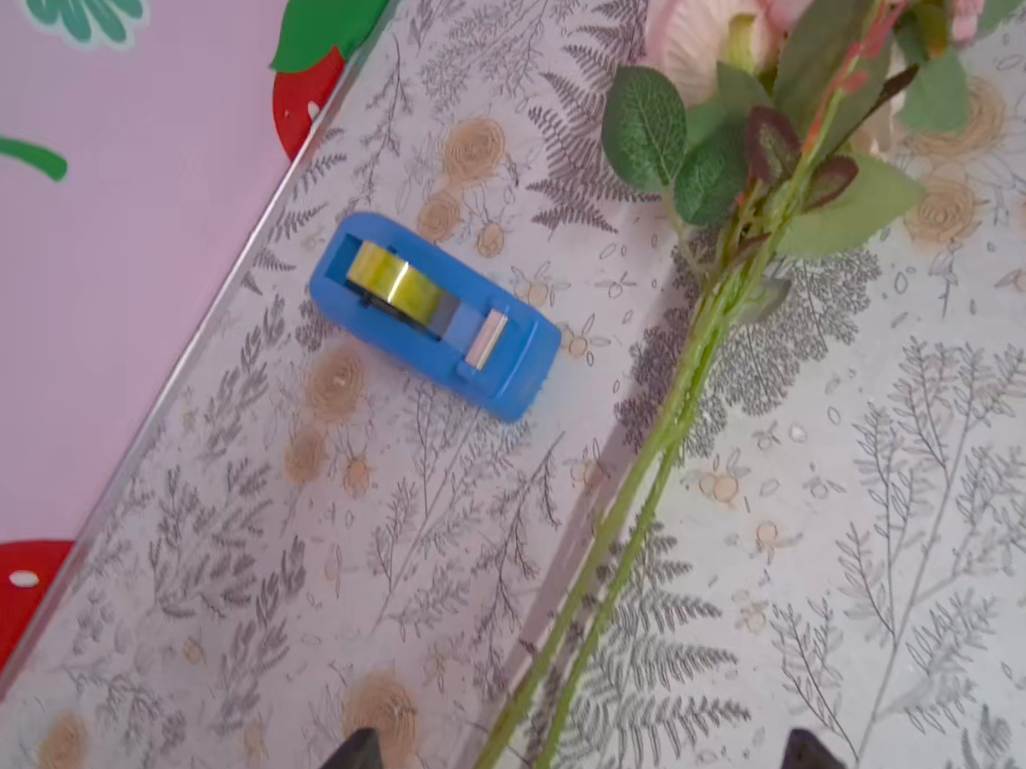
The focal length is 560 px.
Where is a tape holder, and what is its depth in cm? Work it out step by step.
Position in the image: (435, 313)
Edge pixels: (324, 250), (545, 379)
Size in the image = sqrt((545 - 324)**2 + (379 - 250)**2) = 256 px
Real size ~ 11.9 cm
Distance = focal length * real size / size in the image = 560 * 11.9 / 256 = 26.0 cm
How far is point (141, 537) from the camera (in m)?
0.339
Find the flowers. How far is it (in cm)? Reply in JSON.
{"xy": [787, 129], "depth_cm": 19.3}
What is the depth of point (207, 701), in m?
0.301
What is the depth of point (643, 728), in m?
0.229
